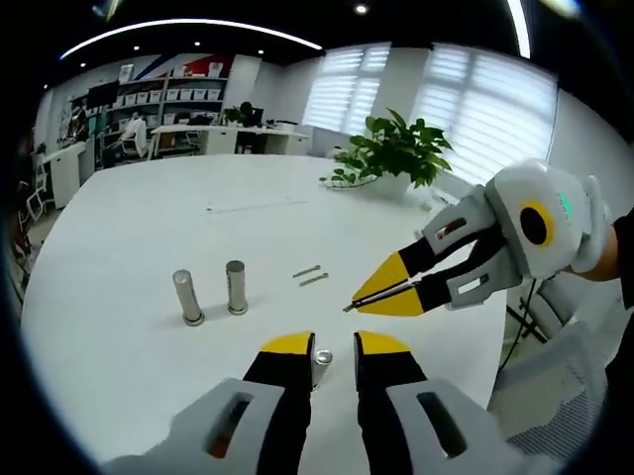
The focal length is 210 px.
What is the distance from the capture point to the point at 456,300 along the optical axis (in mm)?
124

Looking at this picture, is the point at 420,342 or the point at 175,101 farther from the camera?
the point at 175,101

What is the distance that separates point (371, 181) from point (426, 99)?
224.2 centimetres

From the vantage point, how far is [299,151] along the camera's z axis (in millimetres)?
3053

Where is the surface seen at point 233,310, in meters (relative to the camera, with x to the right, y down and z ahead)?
(-0.111, 0.079, 0.214)

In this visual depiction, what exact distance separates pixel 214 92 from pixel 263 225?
5.140 metres

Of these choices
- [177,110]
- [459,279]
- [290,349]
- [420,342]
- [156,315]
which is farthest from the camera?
[177,110]

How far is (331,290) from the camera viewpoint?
29.4 centimetres

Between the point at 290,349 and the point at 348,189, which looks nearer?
the point at 290,349

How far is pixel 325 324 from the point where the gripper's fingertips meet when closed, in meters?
0.133

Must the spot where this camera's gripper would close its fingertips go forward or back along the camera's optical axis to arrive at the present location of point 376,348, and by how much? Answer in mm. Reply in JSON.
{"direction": "back", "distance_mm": 32}

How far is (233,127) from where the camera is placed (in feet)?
8.478

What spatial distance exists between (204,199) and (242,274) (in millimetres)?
341

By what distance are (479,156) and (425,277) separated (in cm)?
244.7

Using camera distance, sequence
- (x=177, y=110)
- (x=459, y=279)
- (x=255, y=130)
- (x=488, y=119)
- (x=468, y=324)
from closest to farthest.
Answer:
1. (x=459, y=279)
2. (x=468, y=324)
3. (x=488, y=119)
4. (x=255, y=130)
5. (x=177, y=110)

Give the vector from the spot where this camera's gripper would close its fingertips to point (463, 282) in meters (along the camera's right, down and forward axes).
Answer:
(0.090, -0.030, 0.008)

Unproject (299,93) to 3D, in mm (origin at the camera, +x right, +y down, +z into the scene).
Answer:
(-689, -3381, 3897)

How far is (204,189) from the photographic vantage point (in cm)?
47.7

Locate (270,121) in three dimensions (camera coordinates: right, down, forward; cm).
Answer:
(-108.0, -220.6, 329.1)

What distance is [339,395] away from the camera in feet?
0.540

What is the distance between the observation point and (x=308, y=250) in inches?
14.40

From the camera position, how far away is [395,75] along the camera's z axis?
2.192 meters

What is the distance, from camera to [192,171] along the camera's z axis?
57.5 cm

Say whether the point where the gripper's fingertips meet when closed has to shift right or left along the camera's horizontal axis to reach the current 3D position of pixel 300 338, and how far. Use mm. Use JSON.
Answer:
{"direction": "left", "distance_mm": 18}

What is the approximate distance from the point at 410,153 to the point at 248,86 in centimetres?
519.5

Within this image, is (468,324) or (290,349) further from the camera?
(468,324)

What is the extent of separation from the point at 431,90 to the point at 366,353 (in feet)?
9.779
